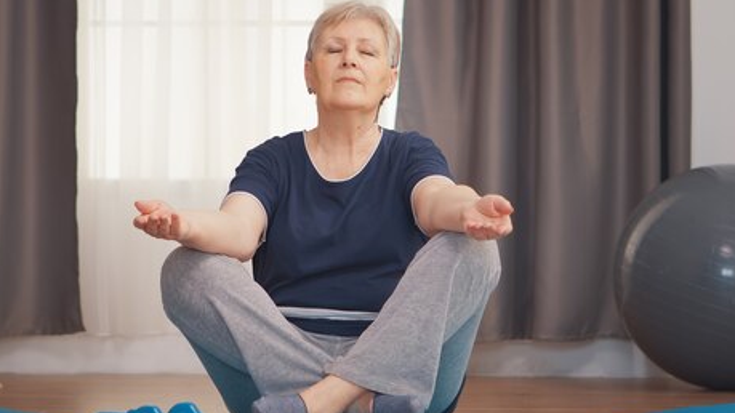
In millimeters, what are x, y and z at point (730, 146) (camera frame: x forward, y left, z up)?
(4295, -1191, 197)

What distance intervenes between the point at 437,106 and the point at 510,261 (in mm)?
557

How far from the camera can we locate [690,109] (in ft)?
13.8

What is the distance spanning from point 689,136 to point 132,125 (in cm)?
181

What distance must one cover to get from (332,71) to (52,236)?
2.06 m

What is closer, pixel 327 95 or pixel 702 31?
pixel 327 95

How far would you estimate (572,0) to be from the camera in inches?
166

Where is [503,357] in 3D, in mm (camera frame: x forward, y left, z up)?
(4302, -450, -501)

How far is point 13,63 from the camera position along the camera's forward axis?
4.29 meters

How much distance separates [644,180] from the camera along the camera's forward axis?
13.7ft

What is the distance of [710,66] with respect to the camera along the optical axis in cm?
432

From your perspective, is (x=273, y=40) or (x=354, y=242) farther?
(x=273, y=40)

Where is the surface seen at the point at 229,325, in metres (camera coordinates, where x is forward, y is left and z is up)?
(2.22, 0.24, -0.21)

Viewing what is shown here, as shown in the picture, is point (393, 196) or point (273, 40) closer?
point (393, 196)

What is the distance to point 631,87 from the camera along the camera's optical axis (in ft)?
13.9

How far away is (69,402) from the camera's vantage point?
10.2 feet

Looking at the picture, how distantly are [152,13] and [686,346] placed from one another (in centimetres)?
203

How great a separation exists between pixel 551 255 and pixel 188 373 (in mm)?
1249

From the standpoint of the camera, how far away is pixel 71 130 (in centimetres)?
426

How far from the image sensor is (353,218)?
244 cm

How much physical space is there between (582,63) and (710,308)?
1032 mm
